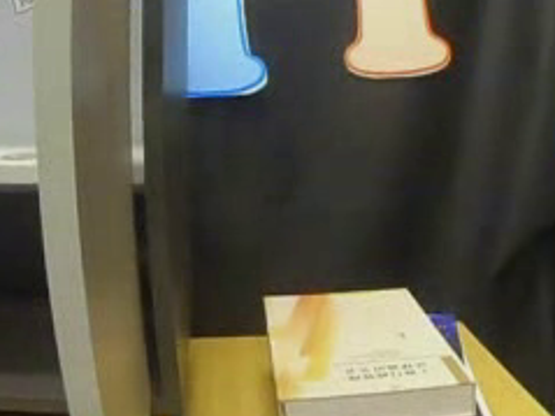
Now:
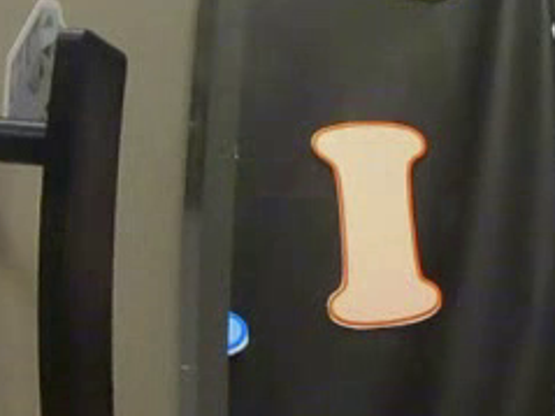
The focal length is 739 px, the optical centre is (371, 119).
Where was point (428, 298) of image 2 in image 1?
[438, 53]
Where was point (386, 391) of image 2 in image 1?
[402, 135]
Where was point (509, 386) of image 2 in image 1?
[521, 140]
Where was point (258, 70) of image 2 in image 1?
out of view
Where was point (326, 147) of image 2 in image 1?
out of view
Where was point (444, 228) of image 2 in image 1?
out of view
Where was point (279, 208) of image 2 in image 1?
out of view
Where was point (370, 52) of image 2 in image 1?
out of view
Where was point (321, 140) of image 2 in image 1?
out of view
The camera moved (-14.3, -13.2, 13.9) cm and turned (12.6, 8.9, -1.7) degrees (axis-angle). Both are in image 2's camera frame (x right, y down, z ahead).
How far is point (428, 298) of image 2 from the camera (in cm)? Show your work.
Same point in image 1: (438, 53)
Lens distortion: too large to triangulate
Estimated depth ≈ 96.1 cm
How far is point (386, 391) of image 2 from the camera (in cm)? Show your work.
Same point in image 1: (402, 135)
Lens distortion: too large to triangulate
Estimated depth ≈ 90.2 cm
